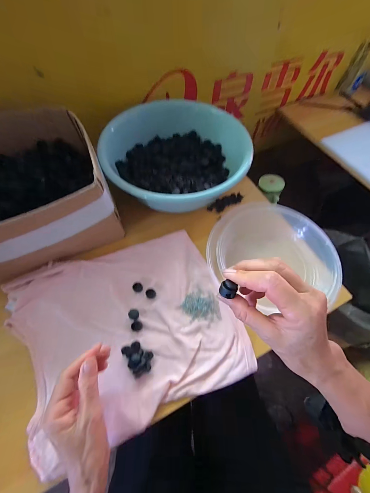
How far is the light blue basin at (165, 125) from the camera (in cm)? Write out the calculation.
Endpoints: (97, 156), (253, 156)
Real size ≈ 33.1 cm
Size in pixels = 253 − 97 = 156 px
Focal length ≈ 220 px
Distance from the camera = focal length × real size / size in pixels = 220 × 33.1 / 156 = 46.7 cm
